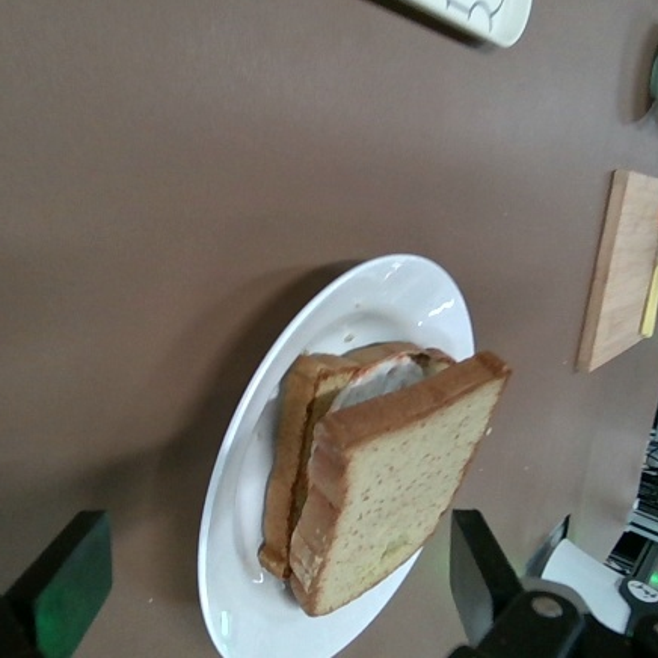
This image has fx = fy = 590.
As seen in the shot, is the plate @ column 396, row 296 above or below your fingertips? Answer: Above
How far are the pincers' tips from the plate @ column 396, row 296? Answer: About 6in
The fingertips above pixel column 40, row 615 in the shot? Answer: Yes
